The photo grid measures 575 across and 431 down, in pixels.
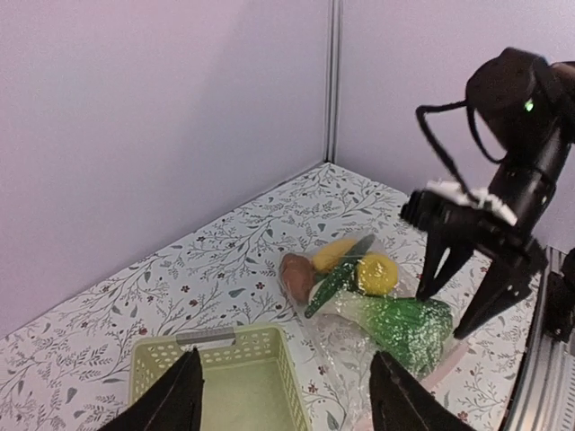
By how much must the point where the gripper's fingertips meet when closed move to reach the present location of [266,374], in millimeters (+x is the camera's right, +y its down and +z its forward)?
(-28, 188, 313)

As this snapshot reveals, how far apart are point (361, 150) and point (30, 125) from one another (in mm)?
853

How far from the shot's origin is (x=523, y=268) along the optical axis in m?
0.17

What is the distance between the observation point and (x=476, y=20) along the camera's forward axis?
0.51 metres

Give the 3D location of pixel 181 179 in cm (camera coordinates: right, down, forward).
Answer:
(-22.2, -6.9, 62.6)

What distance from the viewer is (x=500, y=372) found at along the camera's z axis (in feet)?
1.21

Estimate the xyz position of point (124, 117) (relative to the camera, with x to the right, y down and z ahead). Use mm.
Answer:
(-287, -168, 478)

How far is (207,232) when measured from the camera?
2.239 feet

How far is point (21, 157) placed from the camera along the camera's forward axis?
1.178ft

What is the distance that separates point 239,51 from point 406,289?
0.60m

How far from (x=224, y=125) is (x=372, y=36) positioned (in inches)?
18.70

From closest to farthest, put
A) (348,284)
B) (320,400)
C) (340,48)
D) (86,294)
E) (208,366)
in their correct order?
(320,400) → (208,366) → (348,284) → (86,294) → (340,48)

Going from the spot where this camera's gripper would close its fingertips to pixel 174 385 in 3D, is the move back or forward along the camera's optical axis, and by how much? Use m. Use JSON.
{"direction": "back", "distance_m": 0.024}

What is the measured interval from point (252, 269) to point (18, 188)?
459 millimetres

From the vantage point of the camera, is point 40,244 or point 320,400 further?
point 40,244

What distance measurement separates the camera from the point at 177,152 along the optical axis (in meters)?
0.59

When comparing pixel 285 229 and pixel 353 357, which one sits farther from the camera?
pixel 285 229

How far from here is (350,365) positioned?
41.7 cm

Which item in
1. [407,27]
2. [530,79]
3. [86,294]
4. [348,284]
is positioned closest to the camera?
[530,79]

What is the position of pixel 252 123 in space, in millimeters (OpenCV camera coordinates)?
(-79, -212, 713)

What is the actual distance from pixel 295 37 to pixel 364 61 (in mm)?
215

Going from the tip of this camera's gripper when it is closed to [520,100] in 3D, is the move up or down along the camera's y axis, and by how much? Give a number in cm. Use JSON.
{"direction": "up", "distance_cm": 12.7}

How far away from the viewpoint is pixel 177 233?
0.67 meters

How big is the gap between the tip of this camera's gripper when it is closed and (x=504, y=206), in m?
0.21

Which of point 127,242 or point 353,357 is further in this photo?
point 127,242

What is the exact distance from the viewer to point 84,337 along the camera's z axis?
436 mm

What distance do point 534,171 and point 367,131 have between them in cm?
71.5
